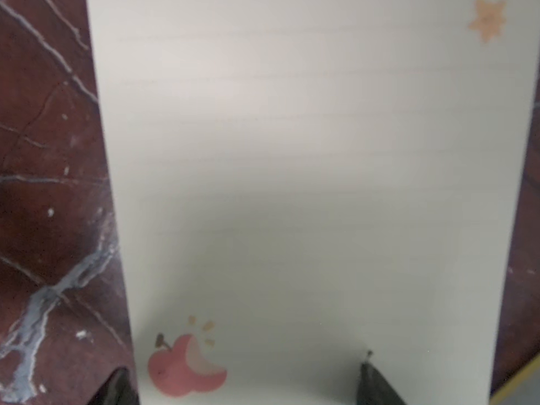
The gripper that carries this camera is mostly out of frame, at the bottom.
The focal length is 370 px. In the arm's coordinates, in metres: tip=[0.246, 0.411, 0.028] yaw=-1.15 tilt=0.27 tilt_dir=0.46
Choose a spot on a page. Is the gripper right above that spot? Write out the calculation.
Page: at (318, 65)
Where the gripper would land: (244, 381)
Gap right in the image ≈ 0.016 m
Gap up in the image ≈ 0.074 m
Image right, in the arm's axes = (cos(yaw), sin(yaw)) = (cos(-1.15), sin(-1.15)) = (0.408, -0.913)
Image up, in the arm's axes = (-sin(yaw), cos(yaw)) = (0.913, 0.408)
Move = gap right * image right + gap up * image up = 0.016 * (0.408, -0.913) + 0.074 * (0.913, 0.408) = (0.074, 0.016) m
Target = tip + move = (0.246, 0.411) + (0.074, 0.016) = (0.320, 0.427) m
Distance to move = sqrt(0.074^2 + 0.016^2) = 0.076 m
Lined up (within 0.02 m)? 0.076 >= 0.02, so no
